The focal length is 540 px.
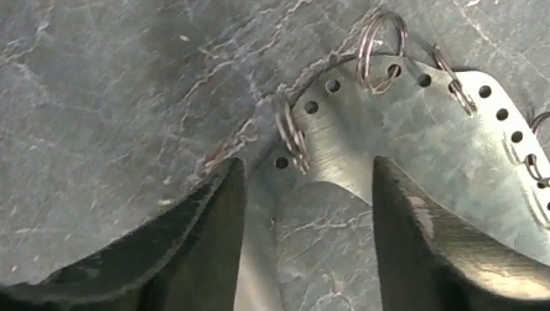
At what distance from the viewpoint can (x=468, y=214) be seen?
0.569 feet

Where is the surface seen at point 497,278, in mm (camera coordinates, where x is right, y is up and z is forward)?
(30, -17, 72)

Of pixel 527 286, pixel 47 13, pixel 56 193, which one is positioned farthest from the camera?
pixel 56 193

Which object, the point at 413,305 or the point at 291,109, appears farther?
the point at 291,109

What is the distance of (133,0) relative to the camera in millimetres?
144

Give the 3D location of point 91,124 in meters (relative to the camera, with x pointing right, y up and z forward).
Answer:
(-0.052, 0.009, 0.157)

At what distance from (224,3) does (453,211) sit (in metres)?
0.097

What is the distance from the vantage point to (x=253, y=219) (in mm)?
171

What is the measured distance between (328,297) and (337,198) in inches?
1.45

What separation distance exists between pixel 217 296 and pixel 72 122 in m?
0.080

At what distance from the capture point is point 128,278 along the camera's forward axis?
77 mm

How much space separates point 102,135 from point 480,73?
0.112 metres

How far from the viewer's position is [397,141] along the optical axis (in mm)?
162

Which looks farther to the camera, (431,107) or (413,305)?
(431,107)

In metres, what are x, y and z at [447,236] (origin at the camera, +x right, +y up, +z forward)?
(0.030, -0.014, 0.092)

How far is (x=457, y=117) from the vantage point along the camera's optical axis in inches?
6.28

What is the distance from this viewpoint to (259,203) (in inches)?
6.65

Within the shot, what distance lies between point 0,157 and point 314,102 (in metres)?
0.092

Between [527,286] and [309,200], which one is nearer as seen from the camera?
[527,286]

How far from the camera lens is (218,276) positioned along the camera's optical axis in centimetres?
10.4

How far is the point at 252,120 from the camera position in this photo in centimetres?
15.8

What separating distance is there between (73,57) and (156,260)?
0.282 ft

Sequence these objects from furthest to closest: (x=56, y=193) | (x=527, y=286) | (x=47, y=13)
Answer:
(x=56, y=193)
(x=47, y=13)
(x=527, y=286)
